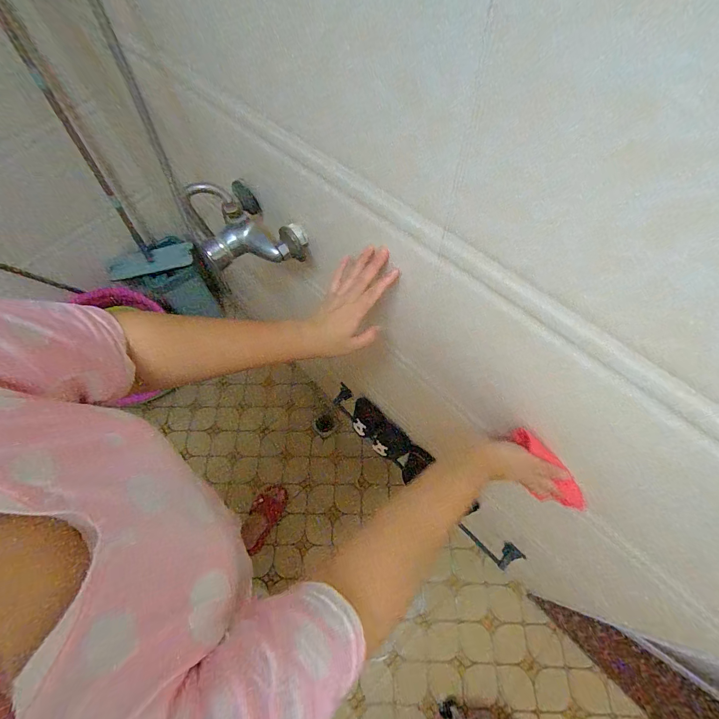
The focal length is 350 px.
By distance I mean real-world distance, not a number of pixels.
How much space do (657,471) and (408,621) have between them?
108.4 cm

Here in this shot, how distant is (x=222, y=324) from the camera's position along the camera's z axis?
443 millimetres

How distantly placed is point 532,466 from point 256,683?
0.38 metres

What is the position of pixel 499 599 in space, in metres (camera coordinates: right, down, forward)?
(0.454, 0.775, 1.139)

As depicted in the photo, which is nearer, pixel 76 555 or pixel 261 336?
pixel 76 555

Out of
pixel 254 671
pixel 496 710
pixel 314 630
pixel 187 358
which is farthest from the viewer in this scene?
pixel 496 710

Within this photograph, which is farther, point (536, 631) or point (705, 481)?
point (536, 631)

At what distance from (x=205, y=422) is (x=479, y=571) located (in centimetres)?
113.8

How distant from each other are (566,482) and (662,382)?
230mm

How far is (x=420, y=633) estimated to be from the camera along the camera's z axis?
1.13 m

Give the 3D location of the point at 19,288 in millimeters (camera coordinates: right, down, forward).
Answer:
(-588, -122, 609)

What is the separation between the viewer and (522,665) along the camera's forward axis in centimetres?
106.4

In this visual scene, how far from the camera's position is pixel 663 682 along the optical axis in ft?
3.28

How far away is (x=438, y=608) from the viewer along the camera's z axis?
1161 mm

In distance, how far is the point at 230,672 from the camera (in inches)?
9.19

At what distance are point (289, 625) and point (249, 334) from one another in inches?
12.29

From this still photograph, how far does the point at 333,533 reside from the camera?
18.29 inches

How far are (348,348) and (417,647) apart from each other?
113.6cm

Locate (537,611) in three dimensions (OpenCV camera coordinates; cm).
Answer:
(55.4, 78.6, 109.7)

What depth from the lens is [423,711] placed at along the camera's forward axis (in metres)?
1.01

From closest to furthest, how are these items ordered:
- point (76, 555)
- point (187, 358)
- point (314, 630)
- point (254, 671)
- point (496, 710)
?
point (76, 555) < point (254, 671) < point (314, 630) < point (187, 358) < point (496, 710)

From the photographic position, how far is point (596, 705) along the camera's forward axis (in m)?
1.01

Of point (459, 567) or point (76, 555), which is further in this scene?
point (459, 567)
